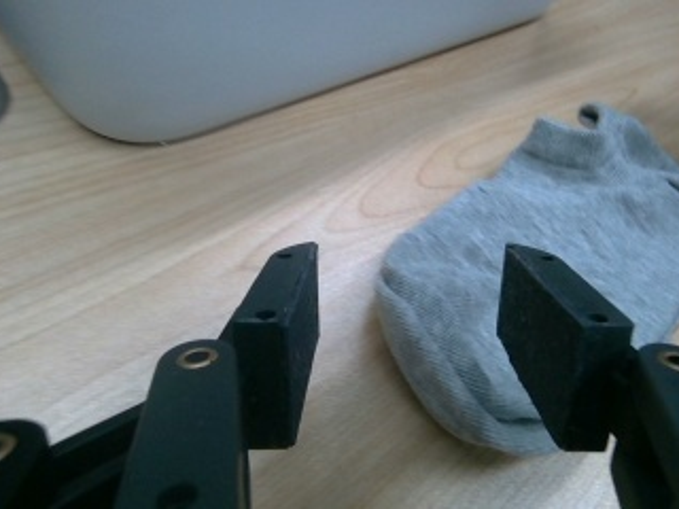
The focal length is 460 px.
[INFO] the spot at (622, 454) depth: 6.4 cm
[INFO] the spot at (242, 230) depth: 14.8 cm
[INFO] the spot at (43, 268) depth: 12.9 cm
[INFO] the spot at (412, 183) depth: 17.4 cm
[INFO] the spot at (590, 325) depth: 6.6 cm
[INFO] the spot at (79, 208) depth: 14.3 cm
